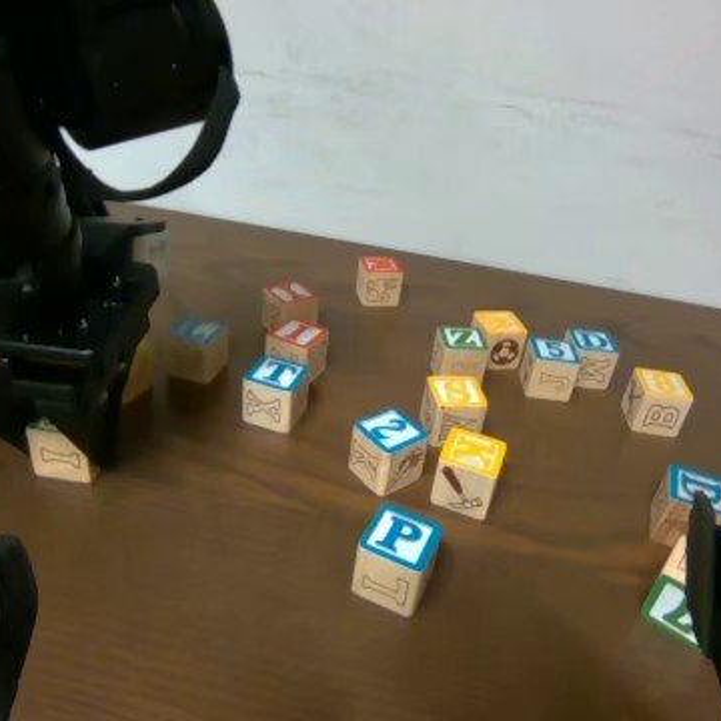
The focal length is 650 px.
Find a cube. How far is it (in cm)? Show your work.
Location: (405, 533)
Endpoints: (377, 603), (412, 513)
Apparent size = √((412 − 377)² + (603 − 513)²) = 97 px
Real size ≈ 4.2 cm
Depth = focal length × real size ÷ apparent size = 650 × 4.2 ÷ 97 = 28.1 cm
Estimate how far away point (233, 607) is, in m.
0.277
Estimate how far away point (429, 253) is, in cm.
62.0
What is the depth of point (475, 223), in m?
0.596
